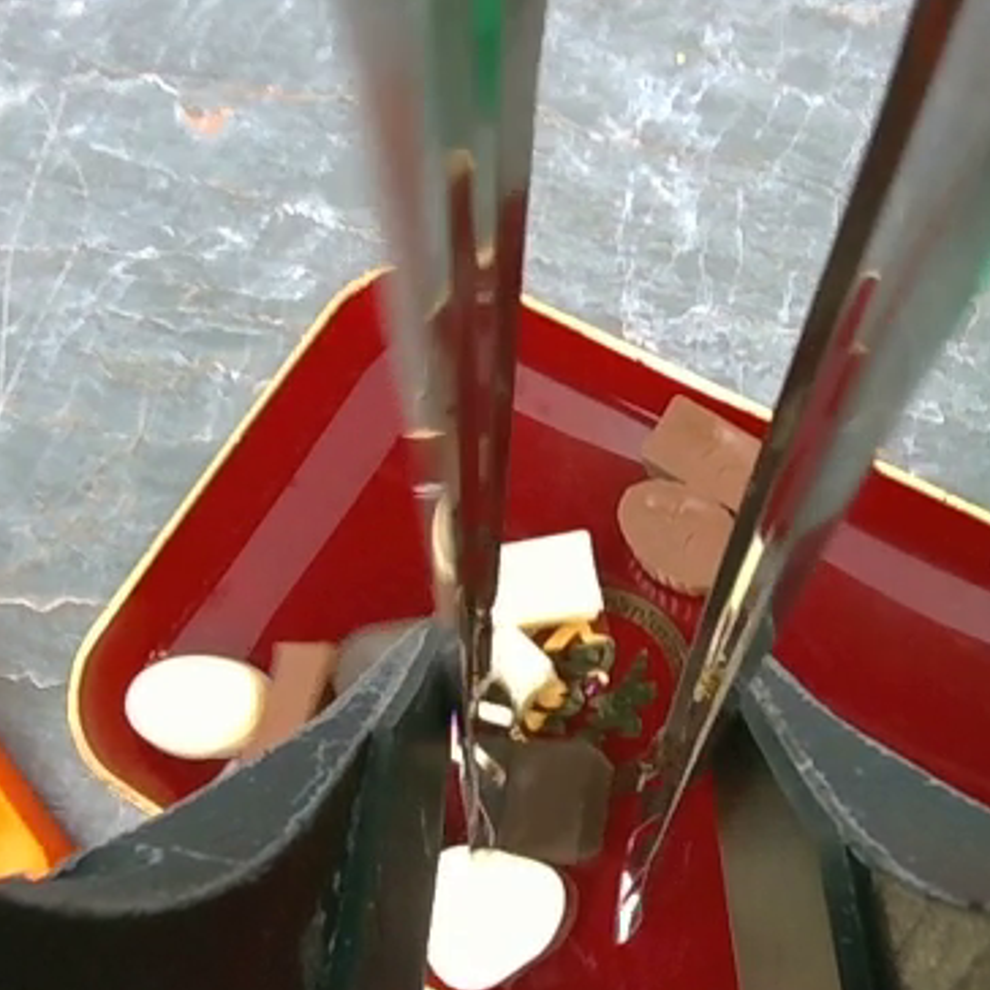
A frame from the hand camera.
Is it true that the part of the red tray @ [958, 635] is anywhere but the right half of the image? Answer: No
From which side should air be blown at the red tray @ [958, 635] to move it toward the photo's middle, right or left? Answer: Right
